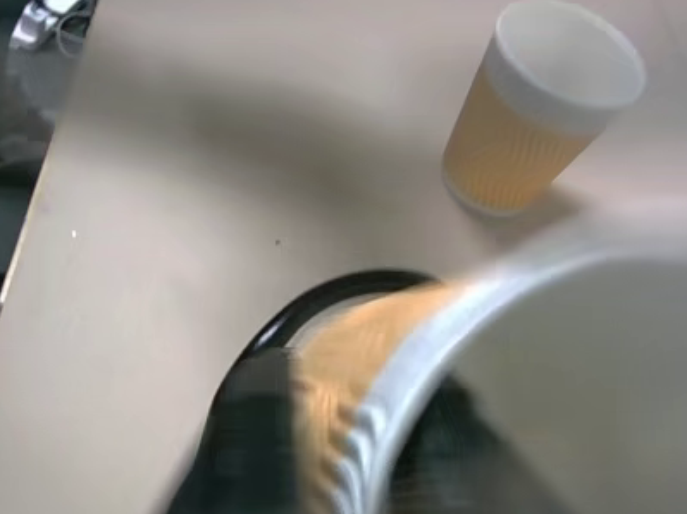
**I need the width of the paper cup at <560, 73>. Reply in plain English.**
My estimate is 6.3 cm.

